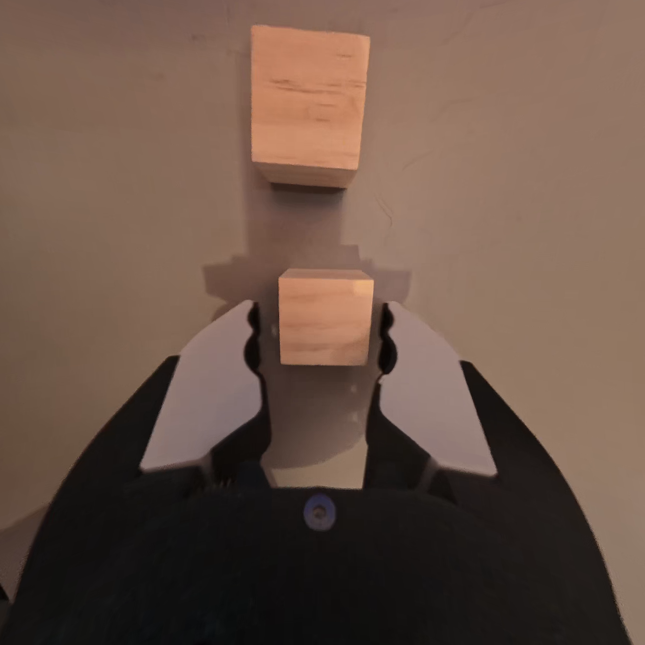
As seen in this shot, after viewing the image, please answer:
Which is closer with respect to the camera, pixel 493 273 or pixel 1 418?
pixel 493 273

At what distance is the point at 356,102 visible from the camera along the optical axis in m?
0.093

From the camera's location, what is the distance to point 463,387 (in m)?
0.080

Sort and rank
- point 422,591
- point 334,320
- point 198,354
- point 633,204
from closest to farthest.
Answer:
point 422,591, point 198,354, point 334,320, point 633,204

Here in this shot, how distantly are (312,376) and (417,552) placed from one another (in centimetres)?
12.3

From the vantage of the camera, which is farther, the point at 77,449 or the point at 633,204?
the point at 77,449

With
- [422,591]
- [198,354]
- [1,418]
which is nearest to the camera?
[422,591]

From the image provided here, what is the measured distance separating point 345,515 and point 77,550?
47 mm

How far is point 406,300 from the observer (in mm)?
152

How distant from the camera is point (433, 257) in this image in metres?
0.145

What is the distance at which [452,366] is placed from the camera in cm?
8.9

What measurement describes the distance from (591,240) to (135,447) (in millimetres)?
213

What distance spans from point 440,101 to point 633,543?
0.335 metres

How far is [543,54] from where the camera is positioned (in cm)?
12.0

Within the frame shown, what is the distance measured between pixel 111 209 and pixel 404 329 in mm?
153

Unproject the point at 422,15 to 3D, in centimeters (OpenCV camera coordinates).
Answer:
(4.3, -13.0, 11.6)

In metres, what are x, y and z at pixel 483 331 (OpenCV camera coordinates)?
(0.093, 0.005, 0.158)

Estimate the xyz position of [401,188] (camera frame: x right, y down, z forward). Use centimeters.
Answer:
(4.0, -6.7, 13.5)

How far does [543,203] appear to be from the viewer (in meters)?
0.138

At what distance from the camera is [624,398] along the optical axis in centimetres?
17.1

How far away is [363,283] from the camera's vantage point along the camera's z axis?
0.111 meters

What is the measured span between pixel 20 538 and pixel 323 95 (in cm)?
34.3

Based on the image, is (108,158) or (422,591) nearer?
(422,591)
